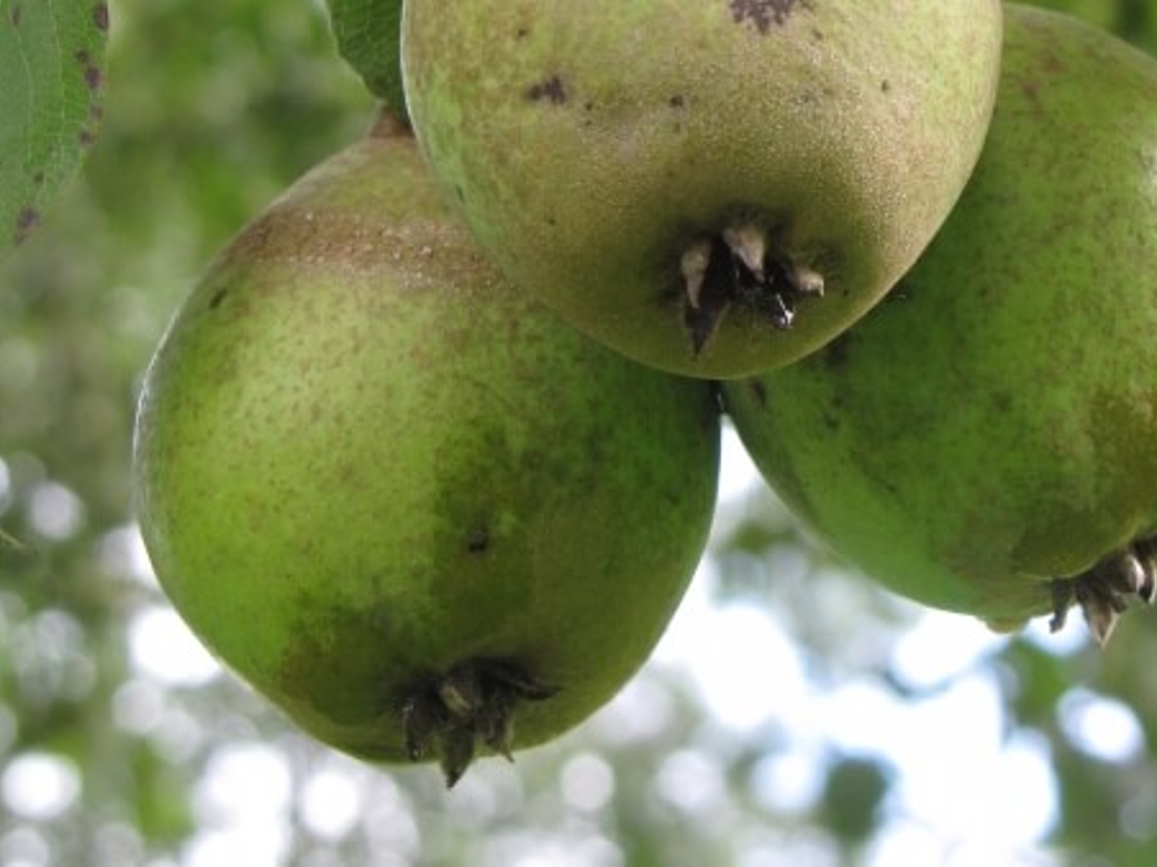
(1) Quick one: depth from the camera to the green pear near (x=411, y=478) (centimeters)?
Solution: 33.0 cm.
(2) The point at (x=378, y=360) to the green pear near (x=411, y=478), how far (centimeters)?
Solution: 1.2 cm.
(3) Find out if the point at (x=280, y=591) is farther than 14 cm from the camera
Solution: Yes.
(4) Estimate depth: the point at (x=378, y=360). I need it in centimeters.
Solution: 33.3 cm.
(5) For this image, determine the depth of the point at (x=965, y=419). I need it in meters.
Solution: 0.331 m.
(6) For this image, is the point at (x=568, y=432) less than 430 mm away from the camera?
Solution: Yes.
